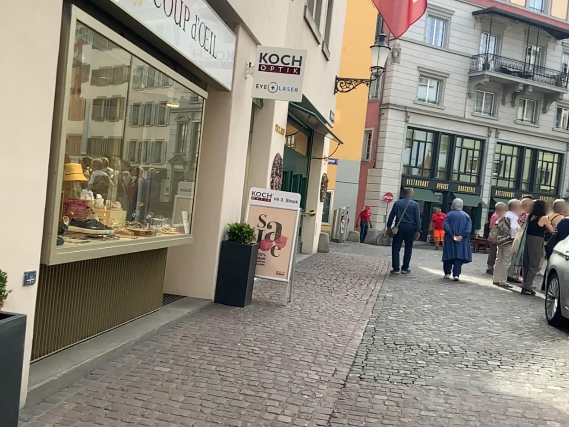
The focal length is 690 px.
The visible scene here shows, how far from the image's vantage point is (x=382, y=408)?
14.6 ft

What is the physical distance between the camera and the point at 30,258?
3.61 metres

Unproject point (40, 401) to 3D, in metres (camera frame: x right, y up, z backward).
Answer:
(-1.36, -1.05, -3.80)

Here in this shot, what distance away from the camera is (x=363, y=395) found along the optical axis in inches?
186

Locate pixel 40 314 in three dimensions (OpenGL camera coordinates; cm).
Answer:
(-153, -63, -428)

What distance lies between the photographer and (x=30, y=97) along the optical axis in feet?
11.4

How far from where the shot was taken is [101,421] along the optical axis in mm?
3656

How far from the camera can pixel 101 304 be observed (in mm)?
4881

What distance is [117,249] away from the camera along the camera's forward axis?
471 centimetres

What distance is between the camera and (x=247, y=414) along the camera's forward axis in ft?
13.4

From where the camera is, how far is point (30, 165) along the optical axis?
3.54 m
